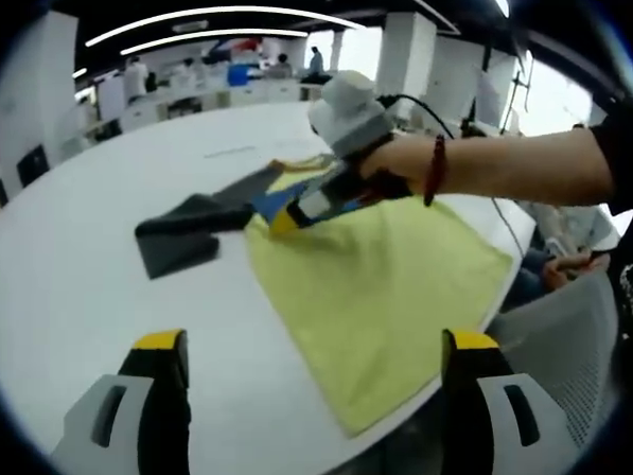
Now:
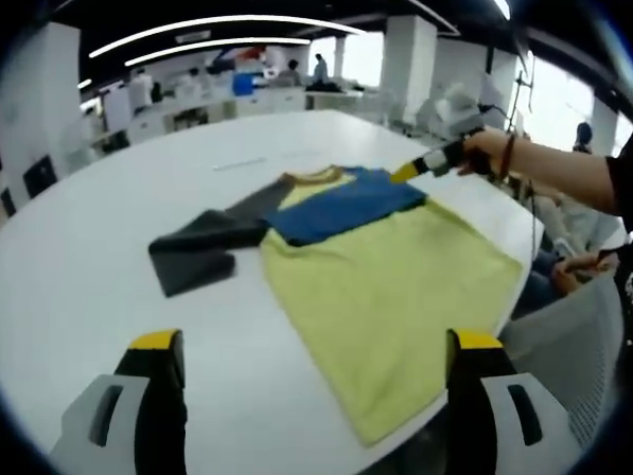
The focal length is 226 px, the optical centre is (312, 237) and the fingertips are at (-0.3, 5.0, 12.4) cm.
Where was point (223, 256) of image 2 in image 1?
[207, 238]
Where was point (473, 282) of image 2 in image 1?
[462, 274]
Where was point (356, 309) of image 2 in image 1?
[341, 296]
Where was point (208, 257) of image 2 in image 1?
[193, 239]
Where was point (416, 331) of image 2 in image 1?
[402, 322]
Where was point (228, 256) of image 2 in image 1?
[213, 239]
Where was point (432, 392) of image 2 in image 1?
[418, 383]
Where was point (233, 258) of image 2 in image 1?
[218, 241]
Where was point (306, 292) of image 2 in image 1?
[291, 277]
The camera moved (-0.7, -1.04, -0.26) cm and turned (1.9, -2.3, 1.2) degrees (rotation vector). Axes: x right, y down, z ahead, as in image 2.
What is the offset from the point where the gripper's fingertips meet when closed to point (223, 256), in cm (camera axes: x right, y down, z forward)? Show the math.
Same point in image 1: (207, 238)
Lens distortion: small
With the camera's turn undone = (207, 238) rotated by (-1.9, 2.3, -1.2) degrees = (218, 247)
Parallax in y = 247 - 256 = -9 px, too small to triangulate
Depth: about 26.0 cm
Right of the camera: about -10.9 cm
Down from the camera: about 2.2 cm
Offset = (right, down, depth) - fingertips = (-10.9, 2.2, 26.0) - (-0.3, 5.0, 12.4) = (-10.6, -2.8, 13.6) cm
Is that point where the fingertips would close? no
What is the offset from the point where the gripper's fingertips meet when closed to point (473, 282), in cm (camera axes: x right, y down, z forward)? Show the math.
Same point in image 1: (462, 274)
Lens distortion: too large to triangulate
Depth: about 25.1 cm
Right of the camera: about 22.3 cm
Down from the camera: about 6.2 cm
Offset = (right, down, depth) - fingertips = (22.3, 6.2, 25.1) - (-0.3, 5.0, 12.4) = (22.6, 1.2, 12.7) cm
Is that point where the fingertips would close? no
